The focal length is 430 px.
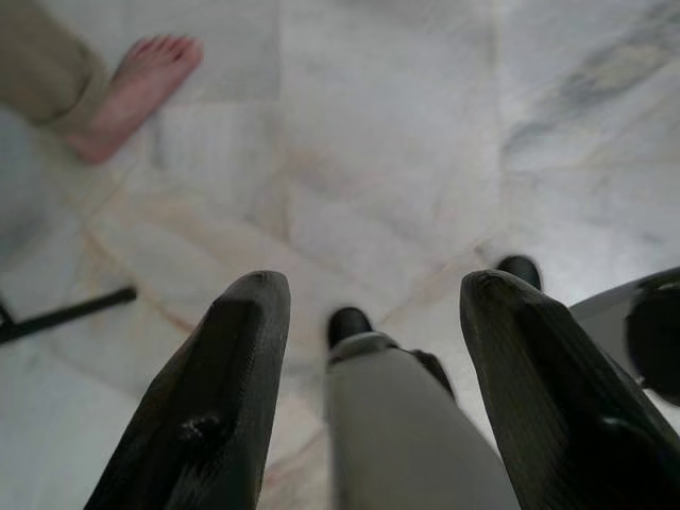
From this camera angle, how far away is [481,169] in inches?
25.04

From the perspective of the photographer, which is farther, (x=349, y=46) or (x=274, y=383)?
(x=349, y=46)

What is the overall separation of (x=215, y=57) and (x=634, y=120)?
63.0 cm

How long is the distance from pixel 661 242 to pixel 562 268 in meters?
0.15

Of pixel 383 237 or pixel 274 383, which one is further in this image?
pixel 383 237

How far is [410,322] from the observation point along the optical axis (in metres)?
0.64

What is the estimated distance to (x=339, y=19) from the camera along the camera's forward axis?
2.084 feet

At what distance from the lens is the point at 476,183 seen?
636 millimetres

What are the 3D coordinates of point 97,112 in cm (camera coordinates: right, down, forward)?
(-31.1, -18.1, 54.8)

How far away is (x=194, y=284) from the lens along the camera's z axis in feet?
2.10

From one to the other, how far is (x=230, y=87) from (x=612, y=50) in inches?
22.40

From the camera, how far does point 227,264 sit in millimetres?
640

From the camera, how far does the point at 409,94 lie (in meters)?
0.64

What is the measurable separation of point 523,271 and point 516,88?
27.0 cm

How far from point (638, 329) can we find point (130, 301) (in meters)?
0.61

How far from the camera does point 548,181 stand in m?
0.64

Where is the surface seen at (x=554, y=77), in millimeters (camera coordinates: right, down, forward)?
(313, -262, 636)

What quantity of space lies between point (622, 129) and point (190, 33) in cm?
65.6

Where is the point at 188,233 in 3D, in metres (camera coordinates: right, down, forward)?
(-0.228, -0.031, 0.641)

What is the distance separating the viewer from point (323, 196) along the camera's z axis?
0.64m
